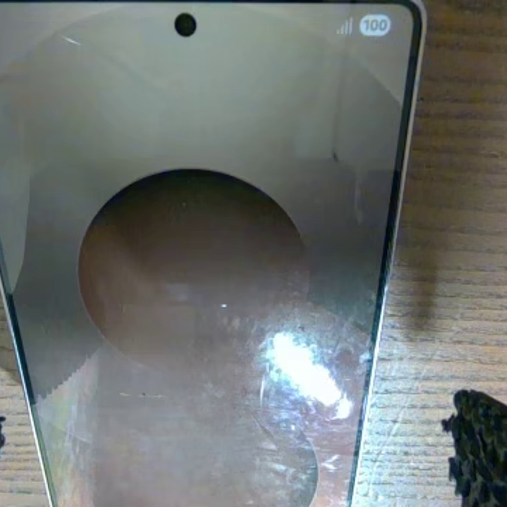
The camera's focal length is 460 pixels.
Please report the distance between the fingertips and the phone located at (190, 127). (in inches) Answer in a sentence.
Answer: The phone located at (190, 127) is located 2.3 inches from the end effector's fingertips.
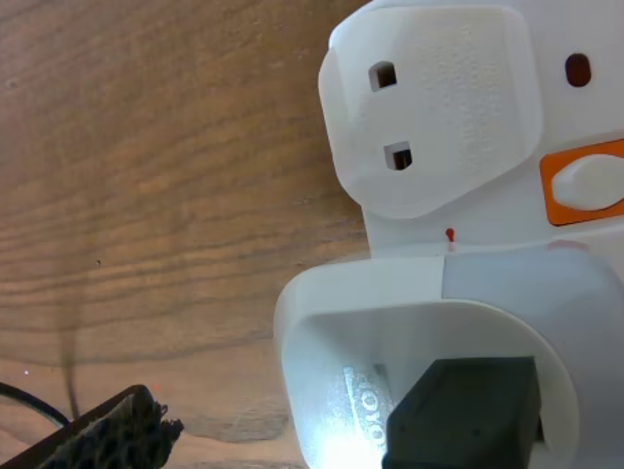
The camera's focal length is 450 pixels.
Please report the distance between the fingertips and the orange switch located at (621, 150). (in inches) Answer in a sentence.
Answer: The orange switch located at (621, 150) is located 3.0 inches from the end effector's fingertips.
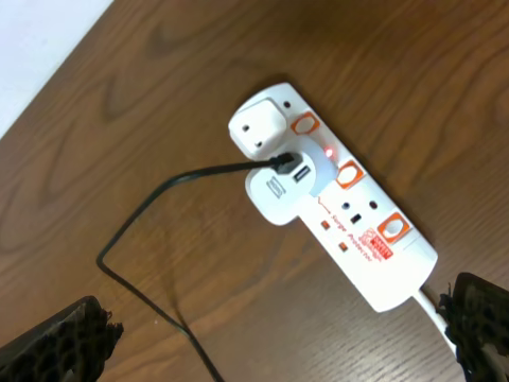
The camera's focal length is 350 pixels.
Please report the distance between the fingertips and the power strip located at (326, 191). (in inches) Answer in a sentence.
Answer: The power strip located at (326, 191) is located 7.8 inches from the end effector's fingertips.
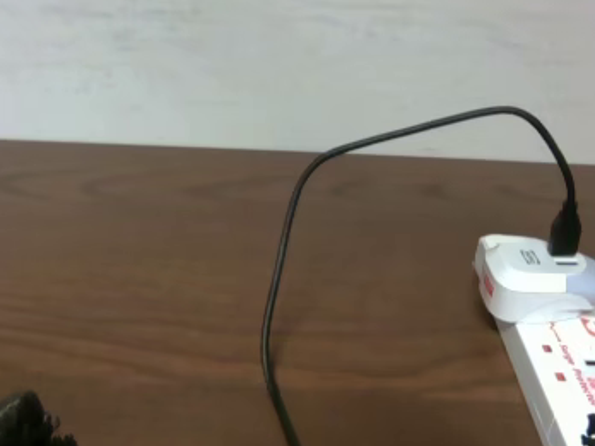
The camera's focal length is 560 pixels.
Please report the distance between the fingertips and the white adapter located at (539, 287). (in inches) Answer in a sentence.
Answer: The white adapter located at (539, 287) is located 10.6 inches from the end effector's fingertips.
